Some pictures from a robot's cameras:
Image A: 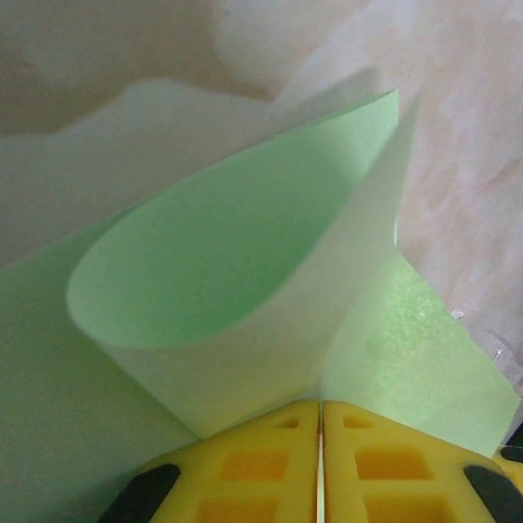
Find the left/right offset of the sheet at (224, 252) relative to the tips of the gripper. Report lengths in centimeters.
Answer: left by 1.3 cm
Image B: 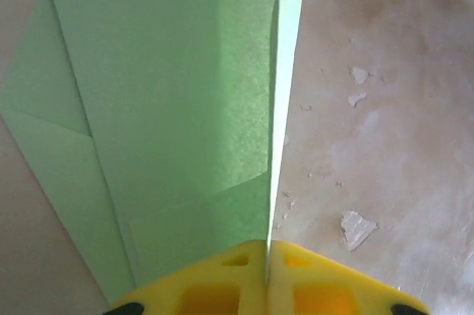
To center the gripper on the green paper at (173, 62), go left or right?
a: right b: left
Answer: b
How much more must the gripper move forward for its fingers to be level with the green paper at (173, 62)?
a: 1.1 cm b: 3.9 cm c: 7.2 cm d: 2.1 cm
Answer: b
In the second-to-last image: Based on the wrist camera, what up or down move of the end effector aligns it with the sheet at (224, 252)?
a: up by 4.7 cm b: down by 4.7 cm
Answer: a
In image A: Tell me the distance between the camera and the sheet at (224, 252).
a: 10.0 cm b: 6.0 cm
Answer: b
